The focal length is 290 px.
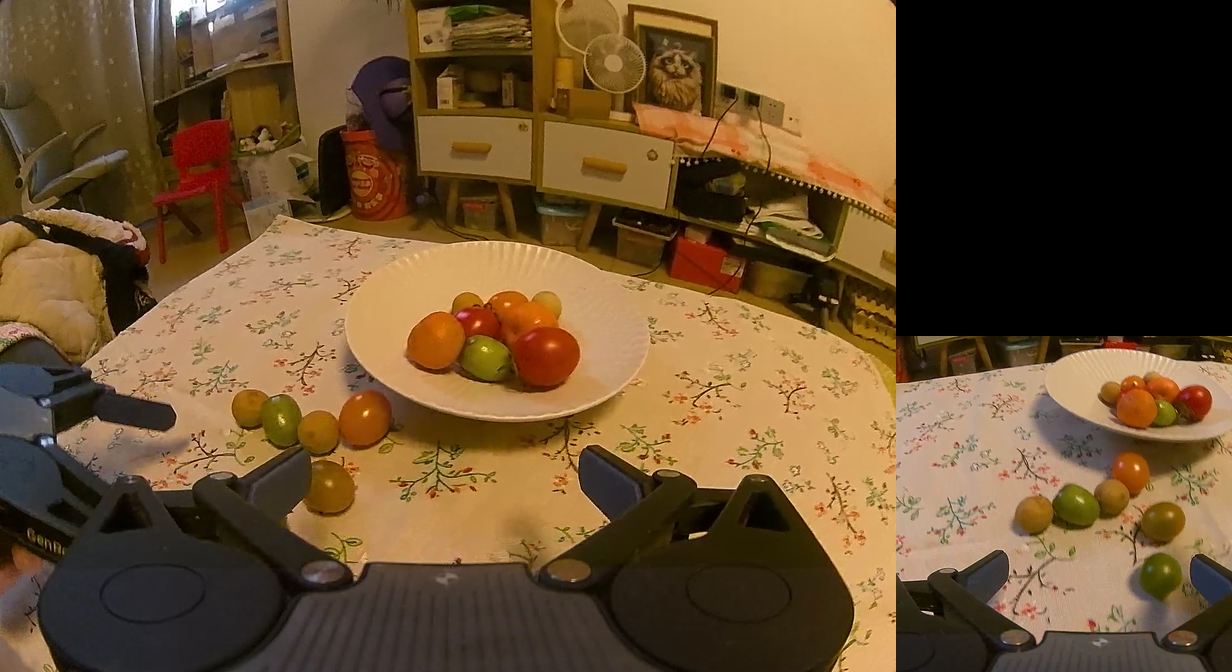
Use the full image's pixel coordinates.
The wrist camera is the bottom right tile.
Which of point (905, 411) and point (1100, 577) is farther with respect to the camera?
point (905, 411)

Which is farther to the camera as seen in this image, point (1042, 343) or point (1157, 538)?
point (1042, 343)

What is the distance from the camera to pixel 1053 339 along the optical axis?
3.540 feet

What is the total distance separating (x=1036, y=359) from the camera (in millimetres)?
1126

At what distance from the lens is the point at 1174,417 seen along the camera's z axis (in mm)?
256

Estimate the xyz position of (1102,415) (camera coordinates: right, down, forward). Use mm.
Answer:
(37, -87, 269)

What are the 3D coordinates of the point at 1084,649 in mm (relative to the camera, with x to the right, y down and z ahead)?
(4, 33, 59)

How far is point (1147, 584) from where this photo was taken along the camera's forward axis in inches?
6.46

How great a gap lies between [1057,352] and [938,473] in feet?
3.630

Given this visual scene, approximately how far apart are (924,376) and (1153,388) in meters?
1.237

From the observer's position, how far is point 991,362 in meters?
1.128

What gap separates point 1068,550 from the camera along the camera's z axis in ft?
0.643

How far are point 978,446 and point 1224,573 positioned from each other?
0.792 ft

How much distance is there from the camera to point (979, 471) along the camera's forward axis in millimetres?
246

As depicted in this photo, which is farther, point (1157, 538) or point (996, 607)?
point (1157, 538)

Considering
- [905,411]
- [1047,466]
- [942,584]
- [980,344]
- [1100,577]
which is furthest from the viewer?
[980,344]

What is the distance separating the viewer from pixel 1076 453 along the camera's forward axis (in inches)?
10.25

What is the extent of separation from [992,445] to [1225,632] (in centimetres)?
25.6

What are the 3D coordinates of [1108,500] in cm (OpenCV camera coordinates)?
(3.1, -0.3, 20.2)

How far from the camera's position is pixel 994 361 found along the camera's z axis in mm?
1136

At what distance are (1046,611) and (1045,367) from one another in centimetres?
34.6

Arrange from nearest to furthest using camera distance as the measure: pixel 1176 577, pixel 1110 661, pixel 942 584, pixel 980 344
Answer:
pixel 1110 661
pixel 942 584
pixel 1176 577
pixel 980 344

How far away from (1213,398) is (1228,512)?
0.508 ft
